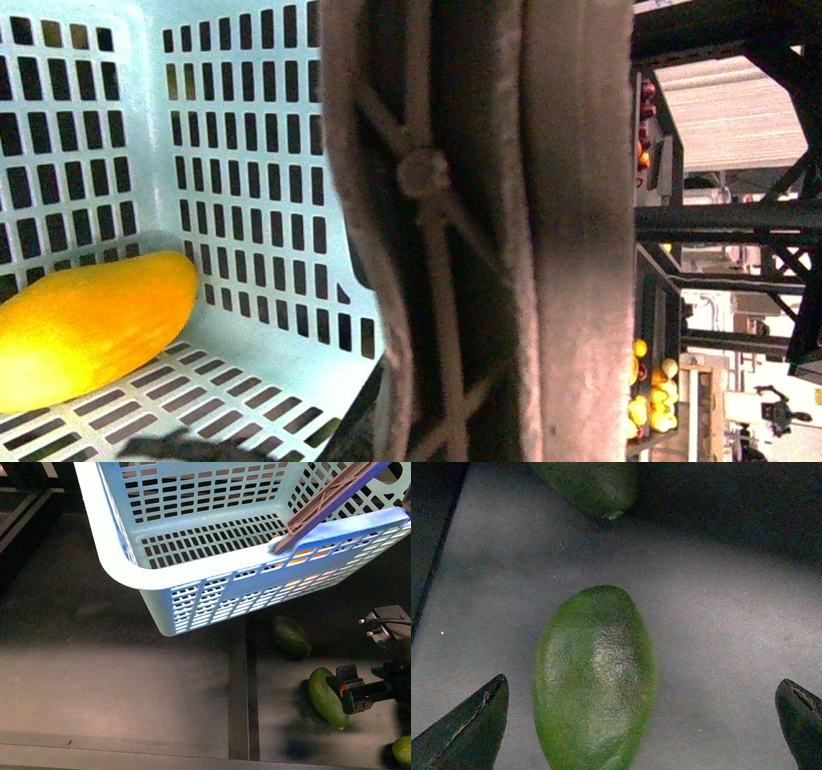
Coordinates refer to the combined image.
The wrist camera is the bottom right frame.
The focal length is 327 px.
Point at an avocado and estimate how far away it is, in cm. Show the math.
Location: (594, 695)
Opposite edges: (531, 694), (655, 694)
Apparent size = 655 - 531 = 124 px
Actual size ≈ 5.2 cm
Depth = focal length * actual size / apparent size = 327 * 5.2 / 124 = 13.7 cm
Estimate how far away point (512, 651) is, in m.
0.19
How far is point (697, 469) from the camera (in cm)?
18.4
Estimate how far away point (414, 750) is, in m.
0.07
